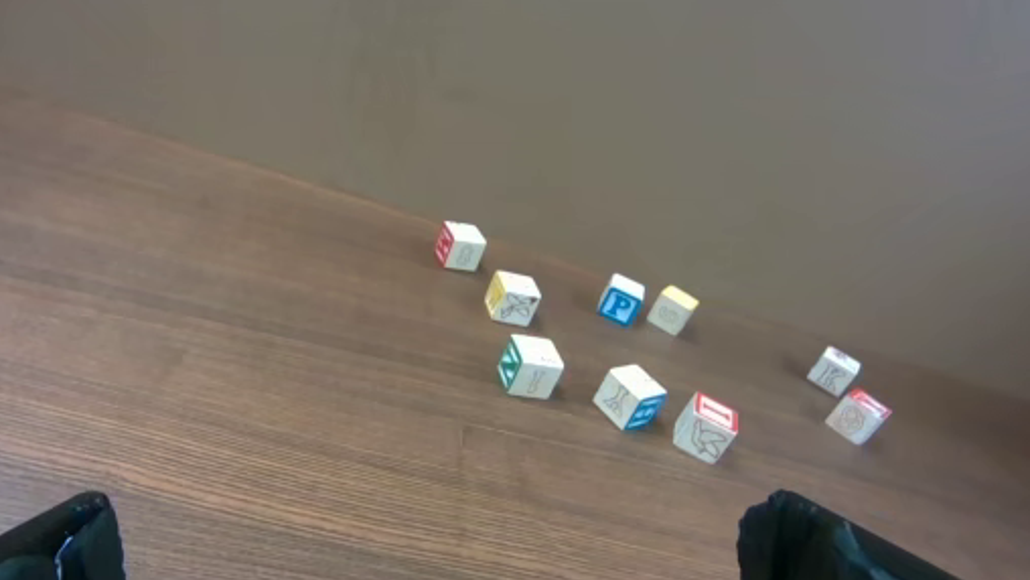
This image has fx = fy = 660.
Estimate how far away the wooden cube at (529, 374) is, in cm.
42.6
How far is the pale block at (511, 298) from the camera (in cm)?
50.5
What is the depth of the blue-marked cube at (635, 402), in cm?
44.7
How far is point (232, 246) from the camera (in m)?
0.475
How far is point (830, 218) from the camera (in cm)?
63.6
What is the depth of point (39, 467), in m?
0.276
